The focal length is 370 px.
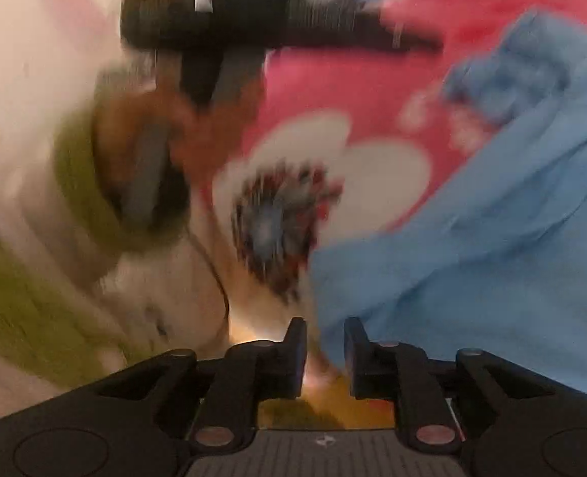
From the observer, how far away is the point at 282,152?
0.336 m

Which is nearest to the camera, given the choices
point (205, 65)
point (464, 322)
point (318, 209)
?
point (464, 322)

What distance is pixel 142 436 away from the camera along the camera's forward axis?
0.056 m

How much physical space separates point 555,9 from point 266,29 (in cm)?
43.1

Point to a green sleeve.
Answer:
[85, 183]

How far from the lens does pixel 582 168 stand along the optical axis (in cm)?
16.3

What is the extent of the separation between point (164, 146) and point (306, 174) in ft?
0.418

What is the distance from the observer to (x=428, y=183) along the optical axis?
0.233 m

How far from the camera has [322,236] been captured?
25.0 centimetres

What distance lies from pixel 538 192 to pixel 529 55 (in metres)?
0.132

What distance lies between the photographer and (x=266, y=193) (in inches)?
12.08

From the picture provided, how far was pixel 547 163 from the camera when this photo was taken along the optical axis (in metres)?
0.170

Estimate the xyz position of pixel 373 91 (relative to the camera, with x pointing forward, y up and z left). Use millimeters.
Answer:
(341, 142, -75)

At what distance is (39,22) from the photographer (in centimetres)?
96.4

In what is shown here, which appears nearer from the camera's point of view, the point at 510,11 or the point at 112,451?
the point at 112,451

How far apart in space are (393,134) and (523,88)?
0.362 feet

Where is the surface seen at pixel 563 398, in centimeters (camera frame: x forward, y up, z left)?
(5.7, -3.2, -5.3)

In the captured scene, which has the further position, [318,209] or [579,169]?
[318,209]
